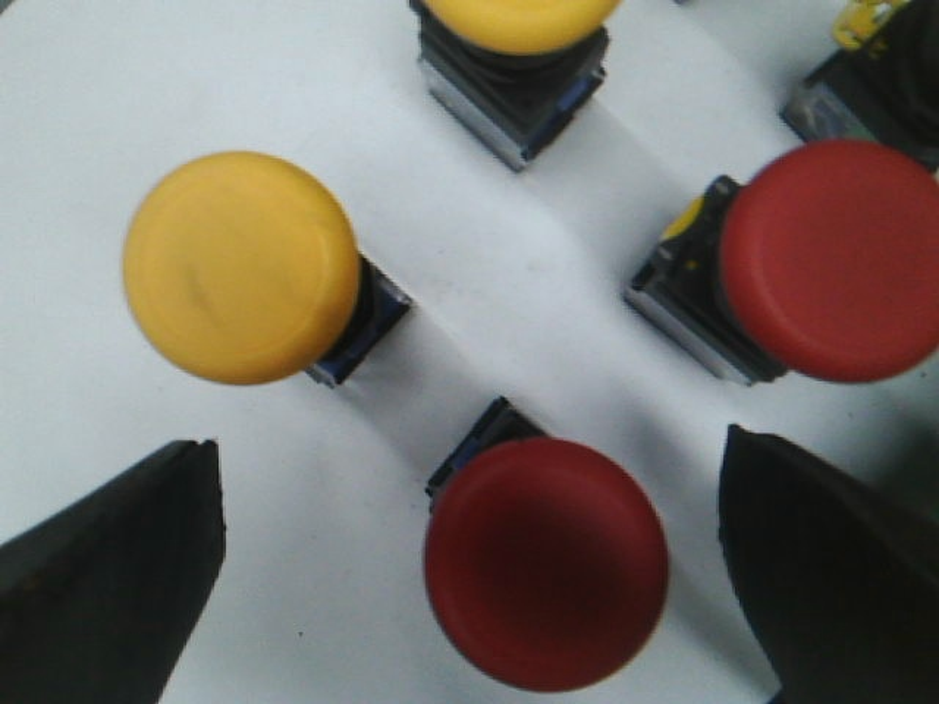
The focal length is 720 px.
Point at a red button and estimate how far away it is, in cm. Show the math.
Pixel: (546, 561)
Opposite edges: (430, 503), (656, 625)
Size in pixels = √((656 − 430)² + (625 − 503)²) = 257 px
True size ≈ 4.0 cm
Depth = focal length × true size / size in pixels = 720 × 4.0 / 257 = 11.2 cm
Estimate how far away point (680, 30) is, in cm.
19.4
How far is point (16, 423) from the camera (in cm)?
19.3
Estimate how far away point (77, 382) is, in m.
0.193
